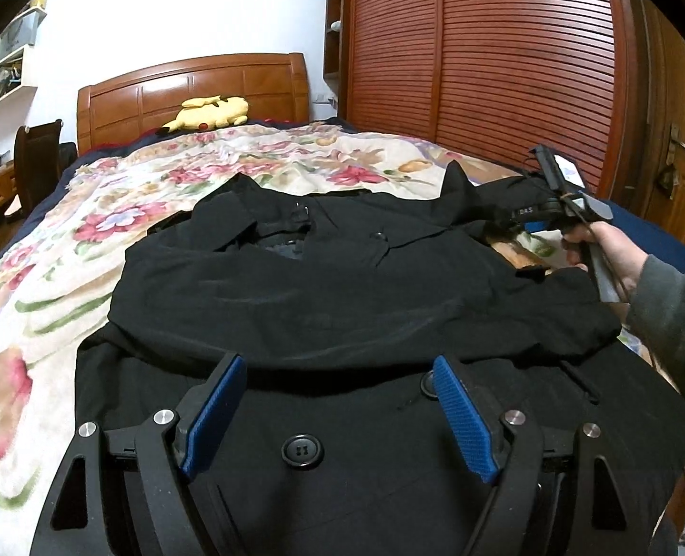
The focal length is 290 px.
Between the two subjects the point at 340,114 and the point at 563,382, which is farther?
the point at 340,114

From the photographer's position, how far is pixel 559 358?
0.175m

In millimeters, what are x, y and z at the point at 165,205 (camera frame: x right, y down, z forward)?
(-342, -142, 483)

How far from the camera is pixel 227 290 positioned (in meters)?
0.241

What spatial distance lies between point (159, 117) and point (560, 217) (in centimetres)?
167.2

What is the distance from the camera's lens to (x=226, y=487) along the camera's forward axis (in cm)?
12.0

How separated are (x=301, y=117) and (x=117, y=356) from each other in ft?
5.672

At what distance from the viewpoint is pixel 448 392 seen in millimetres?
98

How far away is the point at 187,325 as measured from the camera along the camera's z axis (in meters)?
0.198

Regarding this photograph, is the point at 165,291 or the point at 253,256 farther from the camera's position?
the point at 253,256

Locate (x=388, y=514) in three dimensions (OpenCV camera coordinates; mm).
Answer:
(22, 112, 105)

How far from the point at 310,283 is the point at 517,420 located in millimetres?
227

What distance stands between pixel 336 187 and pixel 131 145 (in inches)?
47.31

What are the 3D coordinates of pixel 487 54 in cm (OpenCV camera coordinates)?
(44.8, -69.4, 62.7)

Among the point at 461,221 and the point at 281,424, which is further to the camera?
the point at 461,221

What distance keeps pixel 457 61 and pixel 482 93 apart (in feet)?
0.526

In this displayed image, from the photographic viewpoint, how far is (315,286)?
0.903 ft

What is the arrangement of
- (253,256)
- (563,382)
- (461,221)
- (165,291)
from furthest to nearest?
(461,221) → (253,256) → (165,291) → (563,382)

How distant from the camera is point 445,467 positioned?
0.120 m

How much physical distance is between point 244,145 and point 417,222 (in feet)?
2.983

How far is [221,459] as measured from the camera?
13.5 centimetres

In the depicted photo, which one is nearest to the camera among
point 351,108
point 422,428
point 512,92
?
point 422,428

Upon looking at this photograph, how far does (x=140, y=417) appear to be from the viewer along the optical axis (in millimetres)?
147
